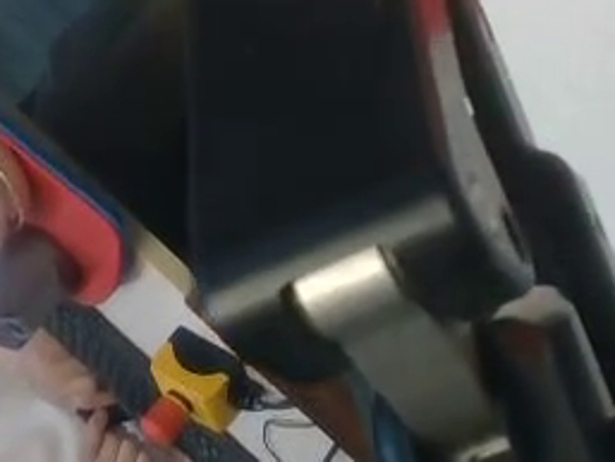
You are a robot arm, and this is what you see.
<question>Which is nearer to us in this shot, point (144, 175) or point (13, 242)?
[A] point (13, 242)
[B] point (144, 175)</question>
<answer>[A]</answer>
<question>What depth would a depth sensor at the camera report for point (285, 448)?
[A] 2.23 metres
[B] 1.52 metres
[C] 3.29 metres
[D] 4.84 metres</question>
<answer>[B]</answer>
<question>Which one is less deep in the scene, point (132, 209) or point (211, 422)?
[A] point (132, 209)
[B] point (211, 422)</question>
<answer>[B]</answer>
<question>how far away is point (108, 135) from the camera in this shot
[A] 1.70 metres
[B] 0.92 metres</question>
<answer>[A]</answer>
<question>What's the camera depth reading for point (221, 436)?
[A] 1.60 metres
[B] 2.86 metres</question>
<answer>[A]</answer>
